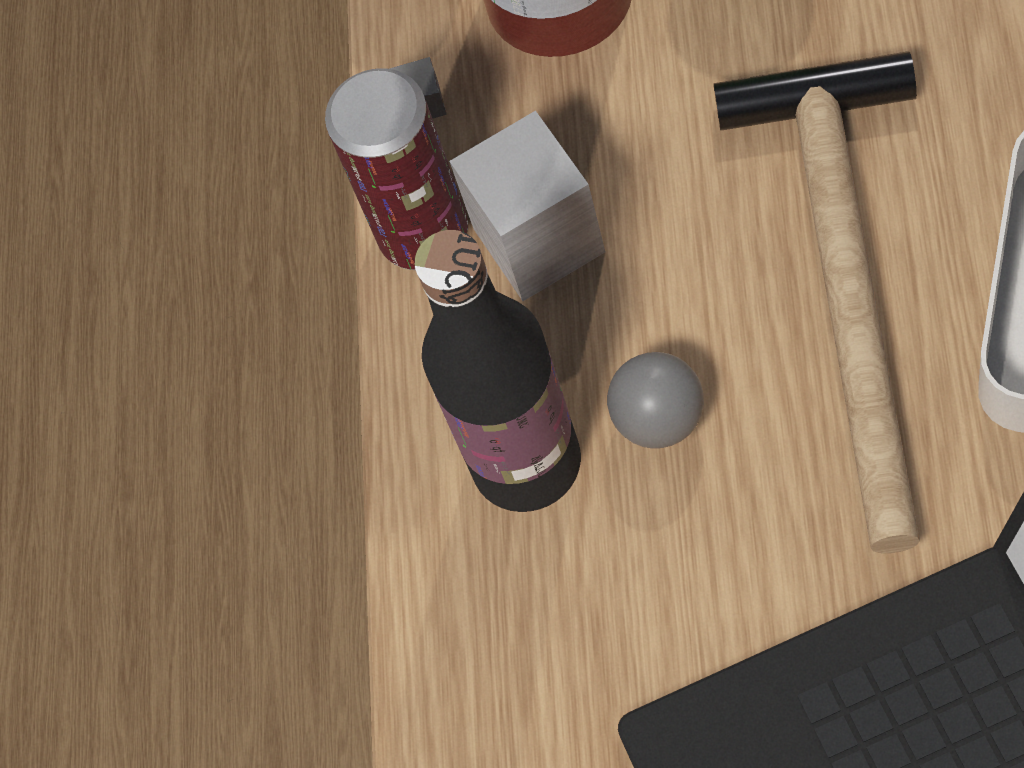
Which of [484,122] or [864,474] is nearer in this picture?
[864,474]

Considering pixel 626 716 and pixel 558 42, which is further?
pixel 558 42

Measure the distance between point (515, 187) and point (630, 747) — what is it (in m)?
0.299

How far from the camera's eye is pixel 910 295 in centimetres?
120.5

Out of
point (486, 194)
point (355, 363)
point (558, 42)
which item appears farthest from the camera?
point (355, 363)

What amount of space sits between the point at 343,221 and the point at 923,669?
120.2 cm

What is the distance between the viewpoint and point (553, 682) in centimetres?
114.5

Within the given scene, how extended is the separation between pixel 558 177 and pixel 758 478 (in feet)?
0.625

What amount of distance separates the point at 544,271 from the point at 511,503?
135mm

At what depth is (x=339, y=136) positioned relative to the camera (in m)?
1.145

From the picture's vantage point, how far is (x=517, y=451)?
1.115 m

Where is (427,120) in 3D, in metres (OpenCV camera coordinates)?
(-0.044, -0.136, 1.152)

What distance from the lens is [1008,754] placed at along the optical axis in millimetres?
1081

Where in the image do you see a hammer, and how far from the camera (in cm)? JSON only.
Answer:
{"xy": [844, 258], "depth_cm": 119.2}

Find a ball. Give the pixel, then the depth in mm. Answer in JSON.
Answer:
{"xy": [655, 400], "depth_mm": 1149}

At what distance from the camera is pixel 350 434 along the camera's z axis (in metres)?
2.109

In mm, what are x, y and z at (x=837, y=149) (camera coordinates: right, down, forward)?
(178, -128, 1222)

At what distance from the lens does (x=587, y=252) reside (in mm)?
1234

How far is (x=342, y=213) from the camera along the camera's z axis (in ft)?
7.257
